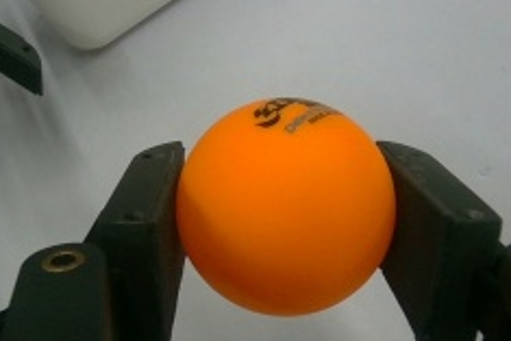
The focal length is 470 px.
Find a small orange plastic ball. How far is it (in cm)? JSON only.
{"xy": [285, 209], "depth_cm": 8.0}
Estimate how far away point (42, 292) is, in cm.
6.5
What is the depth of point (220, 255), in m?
0.08
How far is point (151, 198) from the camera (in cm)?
8.3
